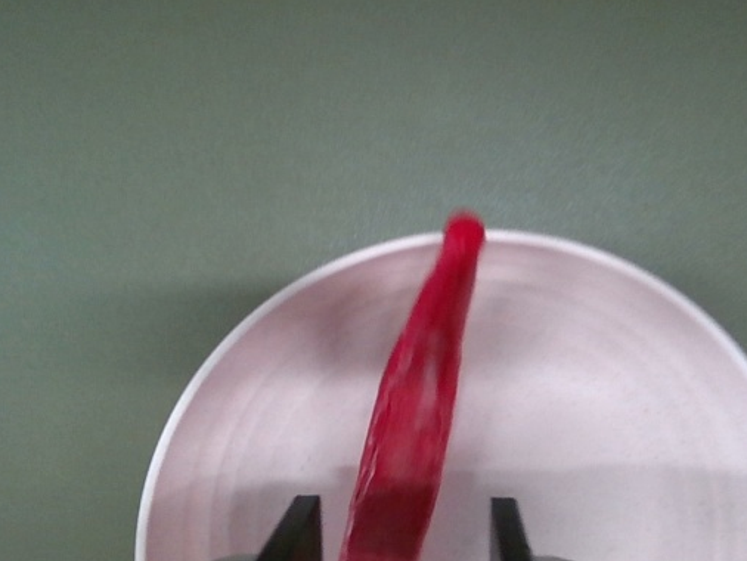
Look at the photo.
<question>The plate at pixel column 629, row 394 is on the left or the right of the end effector? Answer in JSON.</question>
<answer>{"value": "right"}</answer>
<question>how much sideways and how much vertical for the gripper to target the chili at pixel column 422, row 394
In cm, please. Answer in JSON. Count right and up as positive.</question>
<answer>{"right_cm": 0.5, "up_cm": 3.8}</answer>
<question>I need the approach-axis distance from the fingertips to the chili at pixel column 422, row 394. In cm, please. Answer in JSON.</question>
<answer>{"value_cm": 0.7}</answer>
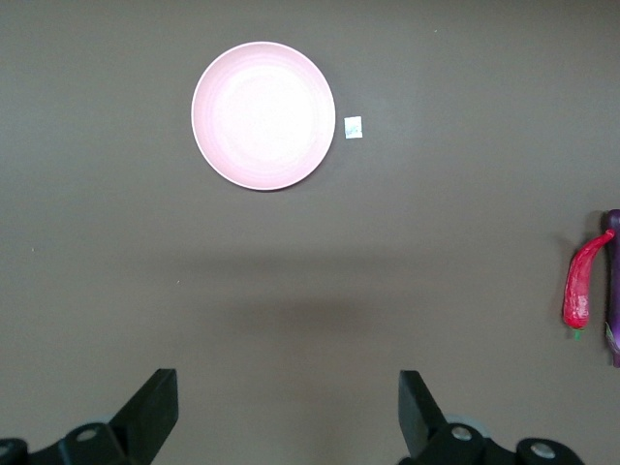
<question>The small white tag at pixel column 354, row 128 is on the left or the right of the end effector? Answer in JSON.</question>
<answer>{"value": "right"}</answer>
<question>how much sideways and how much vertical for the gripper to target the pink plate at pixel column 263, row 113
In cm, please. Answer in JSON. Use signs: + is right and up.</question>
<answer>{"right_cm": -6.0, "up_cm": 20.4}</answer>
<question>I need the approach-axis distance from the fingertips to the small white tag at pixel column 354, row 128. In cm, please. Answer in JSON.</question>
<answer>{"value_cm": 39.6}</answer>
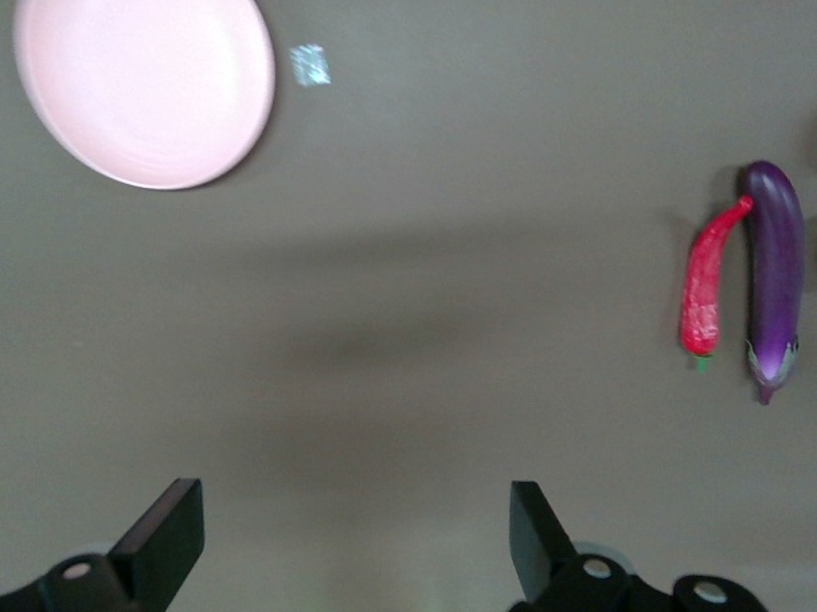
<question>The pink plate at pixel column 143, row 74 is on the left or the right of the end effector? Answer in JSON.</question>
<answer>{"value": "left"}</answer>
<question>I need the approach-axis distance from the fingertips to the pink plate at pixel column 143, row 74. In cm, please. Answer in JSON.</question>
<answer>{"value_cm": 29.4}</answer>
